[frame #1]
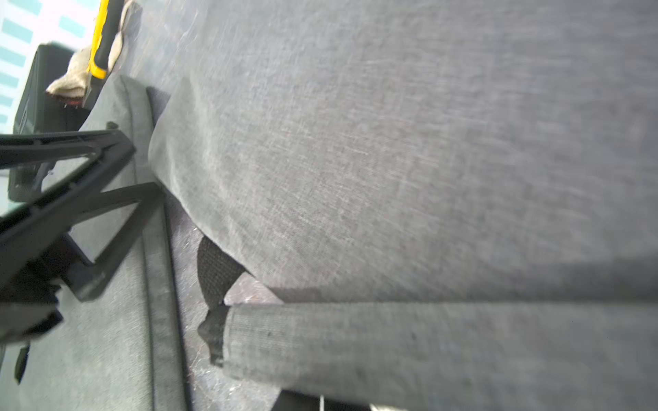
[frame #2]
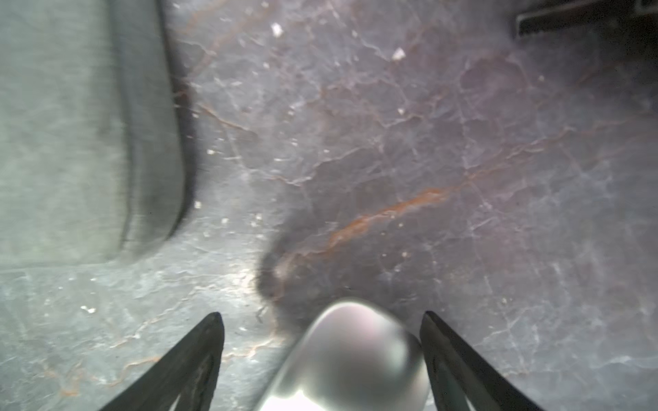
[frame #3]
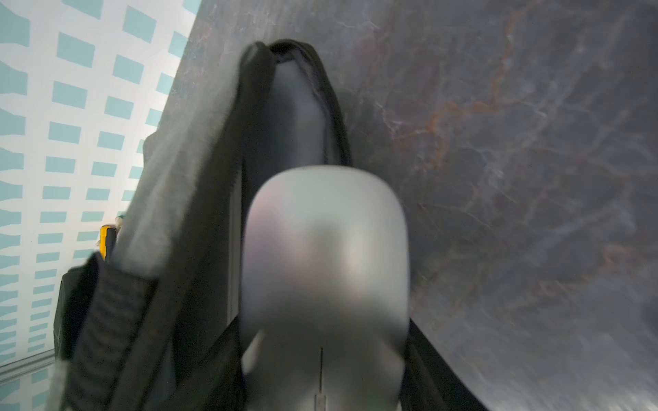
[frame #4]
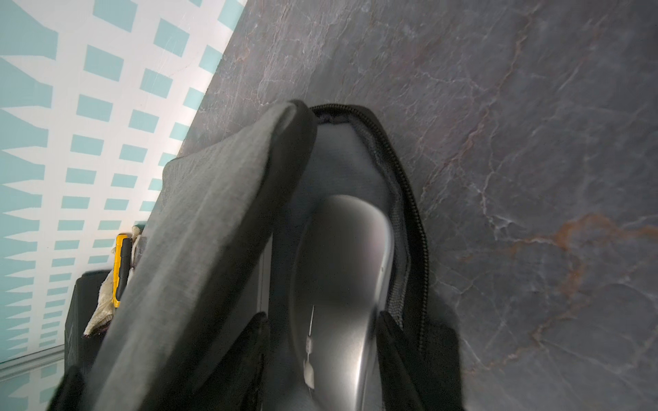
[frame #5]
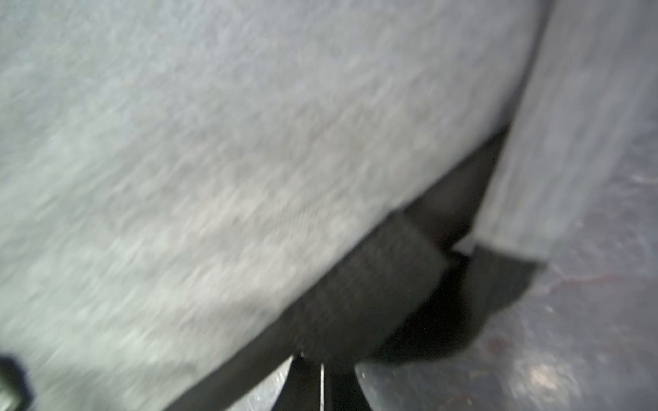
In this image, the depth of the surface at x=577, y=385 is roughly 3 inches.
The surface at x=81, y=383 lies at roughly 3 inches from the camera.
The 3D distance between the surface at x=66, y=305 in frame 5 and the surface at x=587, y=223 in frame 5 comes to 6 inches.
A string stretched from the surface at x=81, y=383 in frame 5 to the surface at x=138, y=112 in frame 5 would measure 3 inches.
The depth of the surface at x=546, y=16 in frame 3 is 4 inches.
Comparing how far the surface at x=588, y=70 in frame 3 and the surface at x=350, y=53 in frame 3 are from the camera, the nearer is the surface at x=588, y=70 in frame 3.
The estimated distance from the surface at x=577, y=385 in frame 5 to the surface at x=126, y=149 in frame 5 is 6 inches.
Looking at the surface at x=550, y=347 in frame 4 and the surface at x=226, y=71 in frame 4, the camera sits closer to the surface at x=550, y=347 in frame 4.
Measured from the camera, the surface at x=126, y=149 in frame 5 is 3 inches away.
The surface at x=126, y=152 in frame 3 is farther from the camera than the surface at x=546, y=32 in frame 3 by 12 inches.
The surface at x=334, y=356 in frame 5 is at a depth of 3 inches.
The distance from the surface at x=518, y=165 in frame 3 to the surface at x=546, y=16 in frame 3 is 2 inches.
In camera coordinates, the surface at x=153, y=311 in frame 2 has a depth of 5 inches.
